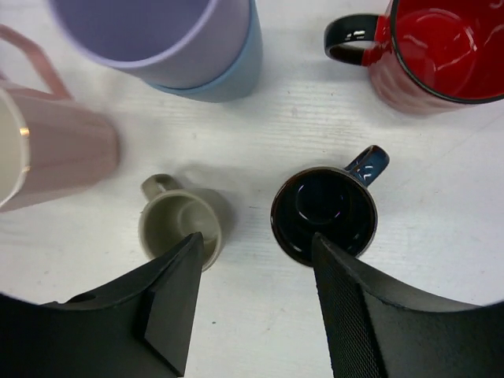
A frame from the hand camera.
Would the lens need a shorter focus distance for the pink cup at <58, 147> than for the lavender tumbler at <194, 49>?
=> No.
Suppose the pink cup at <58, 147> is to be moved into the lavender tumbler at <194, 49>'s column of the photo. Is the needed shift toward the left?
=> No.
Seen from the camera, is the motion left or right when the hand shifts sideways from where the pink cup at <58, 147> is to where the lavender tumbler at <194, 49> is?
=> Right.
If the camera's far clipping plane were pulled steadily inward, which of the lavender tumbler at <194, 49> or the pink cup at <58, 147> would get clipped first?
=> The pink cup.
